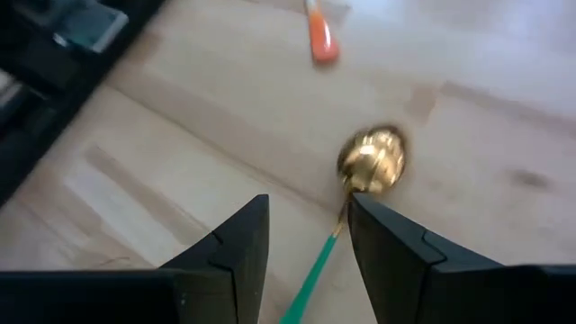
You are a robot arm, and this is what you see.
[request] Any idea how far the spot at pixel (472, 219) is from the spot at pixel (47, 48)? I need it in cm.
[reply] Approximately 36.4 cm.
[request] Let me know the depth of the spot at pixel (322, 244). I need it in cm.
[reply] Approximately 19.0 cm.
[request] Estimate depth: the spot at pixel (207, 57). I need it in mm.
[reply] Approximately 276 mm.
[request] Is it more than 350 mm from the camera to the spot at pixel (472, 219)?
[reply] No.
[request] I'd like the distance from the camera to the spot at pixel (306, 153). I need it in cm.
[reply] Approximately 21.5 cm.
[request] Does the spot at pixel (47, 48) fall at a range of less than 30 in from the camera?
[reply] Yes.
